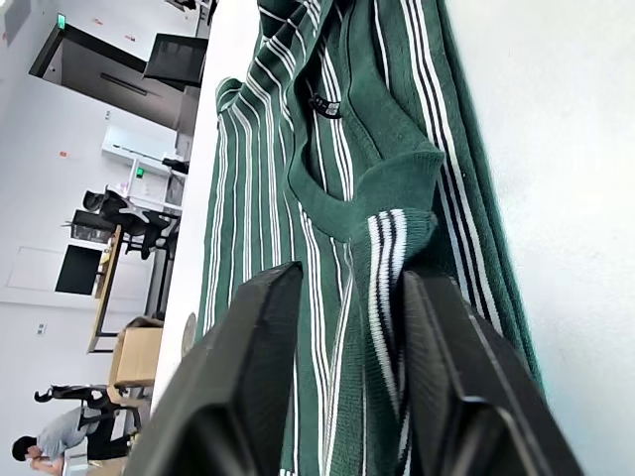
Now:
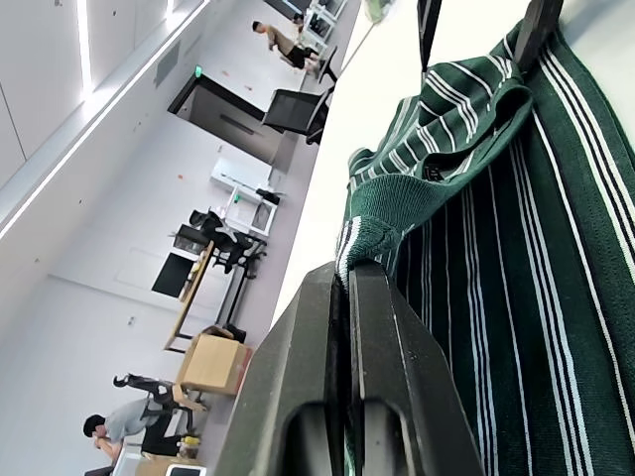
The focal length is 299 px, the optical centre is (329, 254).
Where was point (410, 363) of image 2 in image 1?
on the gripper
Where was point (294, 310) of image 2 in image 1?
on the gripper
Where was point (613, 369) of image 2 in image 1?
moved
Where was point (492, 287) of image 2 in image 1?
moved
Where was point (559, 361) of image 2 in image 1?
moved
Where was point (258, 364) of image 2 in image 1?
on the gripper
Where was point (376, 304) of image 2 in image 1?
on the gripper
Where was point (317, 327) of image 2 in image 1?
on the gripper
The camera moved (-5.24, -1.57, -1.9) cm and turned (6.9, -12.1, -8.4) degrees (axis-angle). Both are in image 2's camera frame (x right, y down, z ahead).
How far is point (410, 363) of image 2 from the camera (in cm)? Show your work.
Match in image 1: it moves with the camera, so can't triangulate
Depth by eye ≈ 5.6 cm
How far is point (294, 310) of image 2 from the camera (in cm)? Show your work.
Match in image 1: it moves with the camera, so can't triangulate
Depth by eye ≈ 6.8 cm
